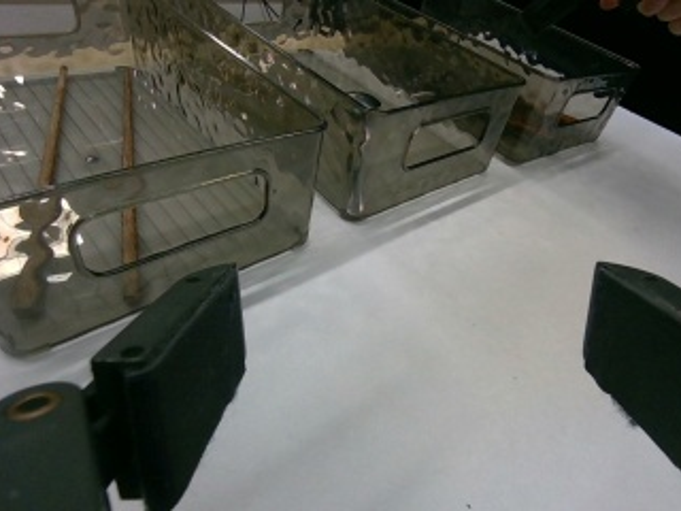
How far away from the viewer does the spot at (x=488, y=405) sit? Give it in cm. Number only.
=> 21.0
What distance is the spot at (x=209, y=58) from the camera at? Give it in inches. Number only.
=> 11.6
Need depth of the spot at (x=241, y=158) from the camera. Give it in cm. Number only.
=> 20.2
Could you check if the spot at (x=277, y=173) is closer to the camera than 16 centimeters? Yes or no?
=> no
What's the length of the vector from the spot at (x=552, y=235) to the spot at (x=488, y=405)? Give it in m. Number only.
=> 0.161
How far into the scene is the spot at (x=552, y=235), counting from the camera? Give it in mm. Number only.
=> 319
